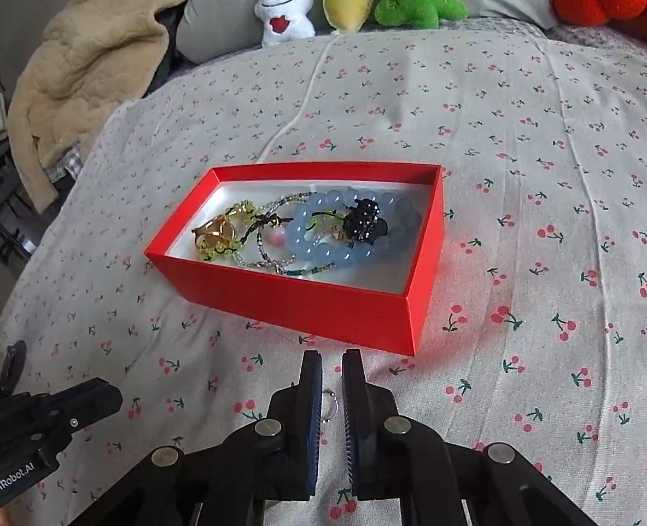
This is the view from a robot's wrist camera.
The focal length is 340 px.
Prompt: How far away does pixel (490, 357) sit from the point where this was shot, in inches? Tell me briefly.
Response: The depth of pixel (490, 357) is 6.0 inches.

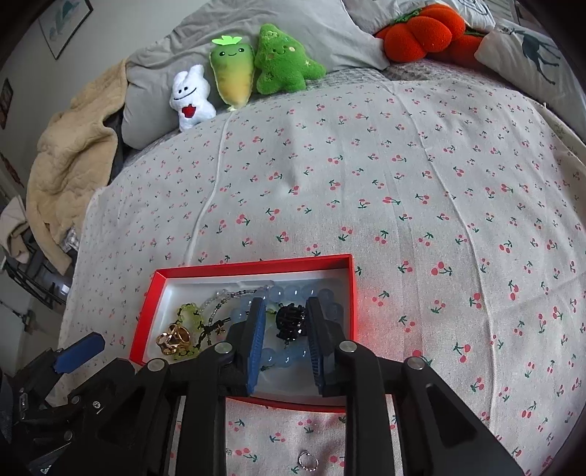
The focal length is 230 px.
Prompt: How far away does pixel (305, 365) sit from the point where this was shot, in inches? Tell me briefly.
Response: The depth of pixel (305, 365) is 4.9 inches.

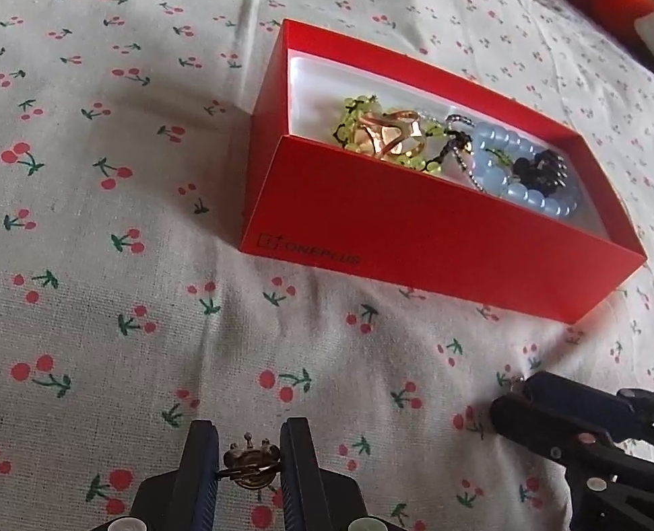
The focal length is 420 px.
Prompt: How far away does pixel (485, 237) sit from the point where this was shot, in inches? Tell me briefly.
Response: The depth of pixel (485, 237) is 7.4 inches.

